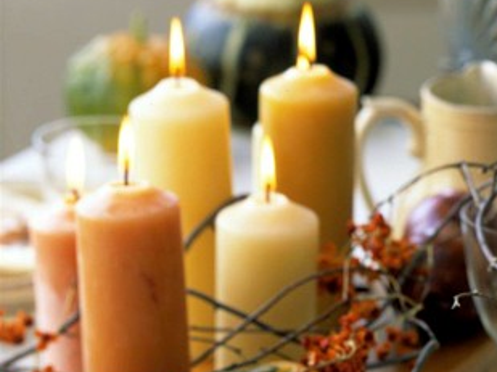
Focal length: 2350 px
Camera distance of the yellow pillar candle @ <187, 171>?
149.4 centimeters
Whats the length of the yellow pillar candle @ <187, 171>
22.1 centimeters
